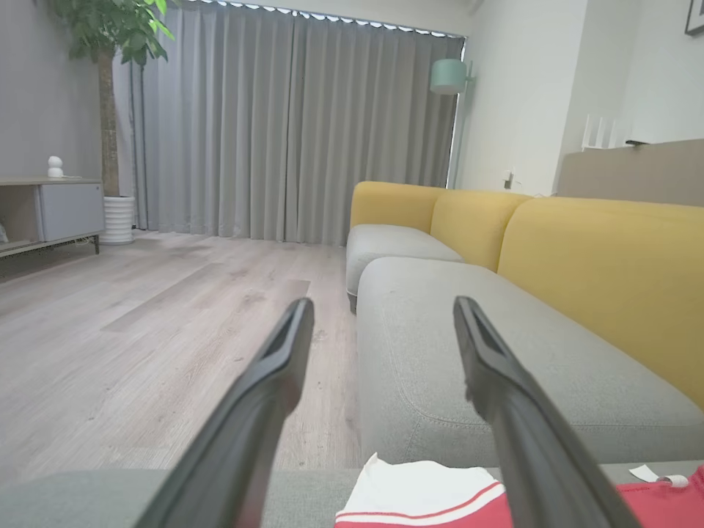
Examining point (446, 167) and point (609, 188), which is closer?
point (609, 188)

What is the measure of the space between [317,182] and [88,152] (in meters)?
1.790

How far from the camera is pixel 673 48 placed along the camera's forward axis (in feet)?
4.397

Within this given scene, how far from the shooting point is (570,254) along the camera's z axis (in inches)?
41.03

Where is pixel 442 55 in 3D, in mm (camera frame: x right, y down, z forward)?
(835, -1928, 3300)

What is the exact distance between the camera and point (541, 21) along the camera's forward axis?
6.278 ft

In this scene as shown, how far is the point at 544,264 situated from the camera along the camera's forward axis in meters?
1.179

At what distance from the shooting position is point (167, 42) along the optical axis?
3.220 metres

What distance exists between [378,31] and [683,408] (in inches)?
141.22

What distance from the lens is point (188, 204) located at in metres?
3.499

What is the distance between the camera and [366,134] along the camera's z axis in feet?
11.202

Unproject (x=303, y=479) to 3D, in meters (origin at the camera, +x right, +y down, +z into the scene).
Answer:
(-0.048, 0.211, 0.344)

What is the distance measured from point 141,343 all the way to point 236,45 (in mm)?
2913

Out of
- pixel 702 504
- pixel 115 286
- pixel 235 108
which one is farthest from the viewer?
pixel 235 108

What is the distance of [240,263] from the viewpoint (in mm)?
2594

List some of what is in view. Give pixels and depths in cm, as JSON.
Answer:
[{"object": "garment", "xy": [424, 498], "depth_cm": 31.6}, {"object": "TV cabinet", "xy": [0, 213], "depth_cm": 198.7}]

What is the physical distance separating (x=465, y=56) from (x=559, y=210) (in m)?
2.713

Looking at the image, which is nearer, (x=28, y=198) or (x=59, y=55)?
(x=28, y=198)
